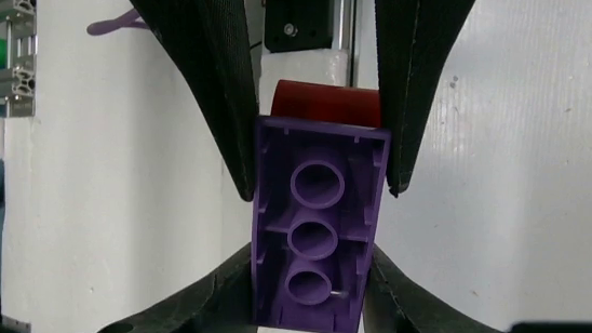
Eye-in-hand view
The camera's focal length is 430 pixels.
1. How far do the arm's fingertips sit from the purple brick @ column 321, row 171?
About 4.6cm
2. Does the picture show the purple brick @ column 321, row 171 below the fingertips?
No
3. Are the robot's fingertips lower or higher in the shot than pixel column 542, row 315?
Higher
